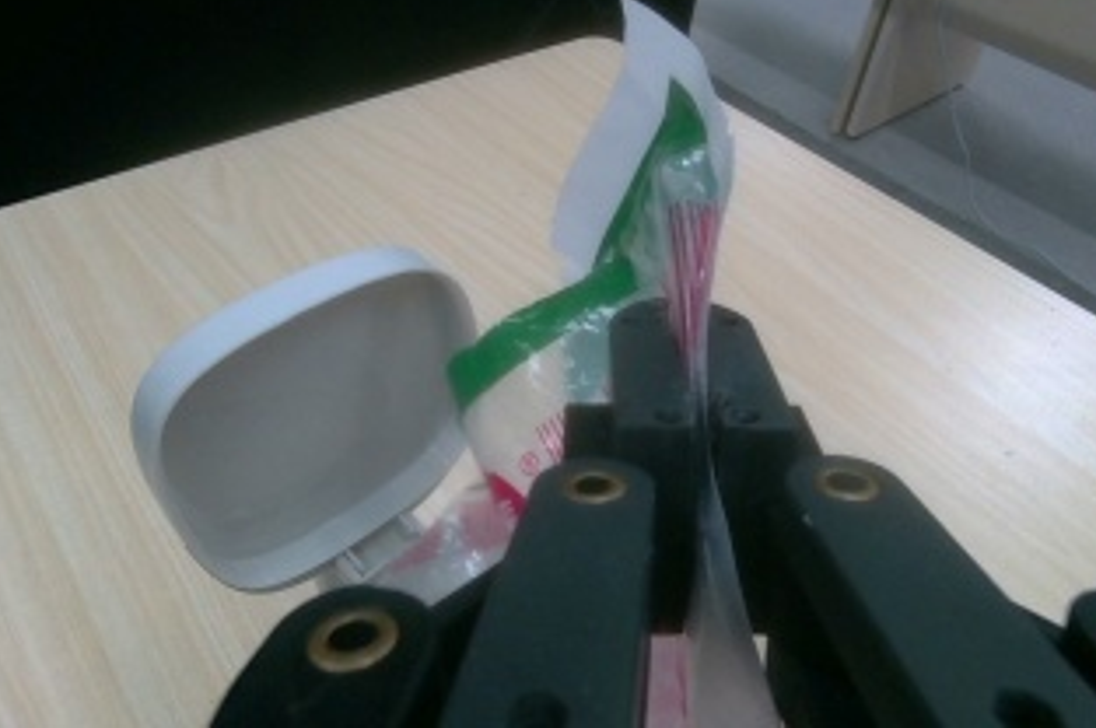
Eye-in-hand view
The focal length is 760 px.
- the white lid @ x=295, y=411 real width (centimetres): 7.4
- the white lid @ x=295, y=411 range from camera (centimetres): 15.7
